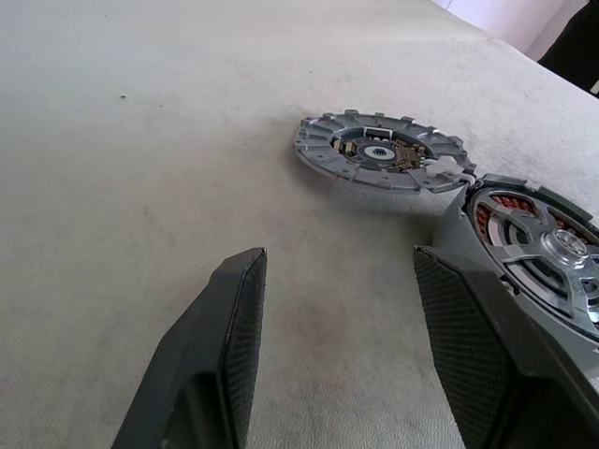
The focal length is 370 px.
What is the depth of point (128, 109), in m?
0.181
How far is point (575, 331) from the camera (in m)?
0.110
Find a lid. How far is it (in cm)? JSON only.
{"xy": [379, 152], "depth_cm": 18.5}
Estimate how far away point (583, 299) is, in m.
0.120
